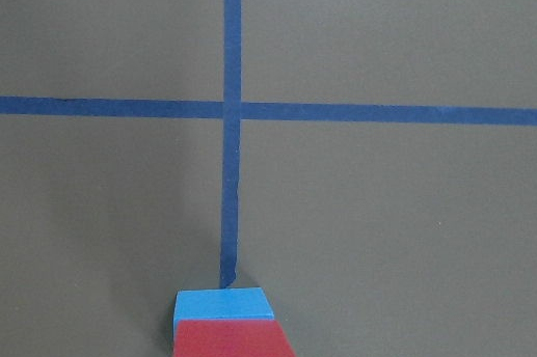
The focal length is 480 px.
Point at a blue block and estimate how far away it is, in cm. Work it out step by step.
Pixel: (226, 302)
Endpoints: (175, 310), (267, 300)
Size in the image = √((267 − 175)² + (310 − 300)²) = 93 px
Physical size ≈ 5.0 cm
Distance from the camera = focal length × physical size ÷ size in the image = 480 × 5.0 ÷ 93 = 25.8 cm
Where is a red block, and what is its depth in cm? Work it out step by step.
Pixel: (212, 348)
Endpoints: (174, 349), (289, 345)
Size in the image = √((289 − 174)² + (349 − 345)²) = 115 px
Physical size ≈ 4.7 cm
Distance from the camera = focal length × physical size ÷ size in the image = 480 × 4.7 ÷ 115 = 19.6 cm
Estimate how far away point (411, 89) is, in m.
0.282
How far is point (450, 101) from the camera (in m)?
0.284
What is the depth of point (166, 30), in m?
0.274
